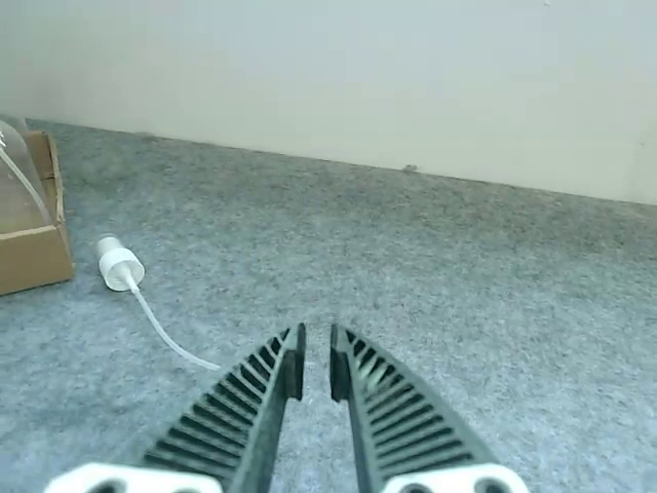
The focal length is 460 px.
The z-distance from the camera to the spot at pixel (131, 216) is 35.6 cm.
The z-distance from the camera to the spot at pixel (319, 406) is 23.4 cm.
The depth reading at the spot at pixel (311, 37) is 39.7 cm.
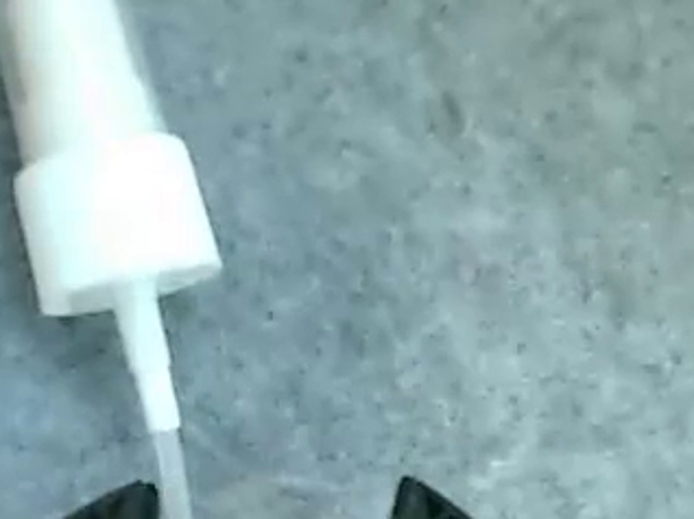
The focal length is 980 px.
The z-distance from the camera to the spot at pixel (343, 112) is 14.1 cm.
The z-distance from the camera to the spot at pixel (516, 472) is 14.1 cm.
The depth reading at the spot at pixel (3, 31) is 12.6 cm.
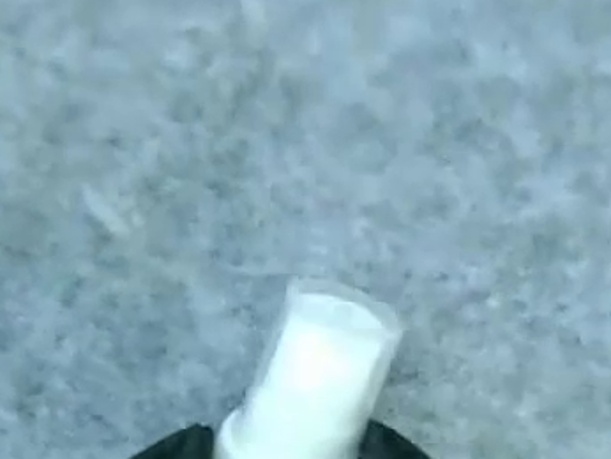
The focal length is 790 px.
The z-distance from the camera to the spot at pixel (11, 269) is 11.6 cm.
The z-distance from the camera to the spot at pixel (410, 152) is 11.1 cm.
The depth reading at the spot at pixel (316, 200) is 11.4 cm.
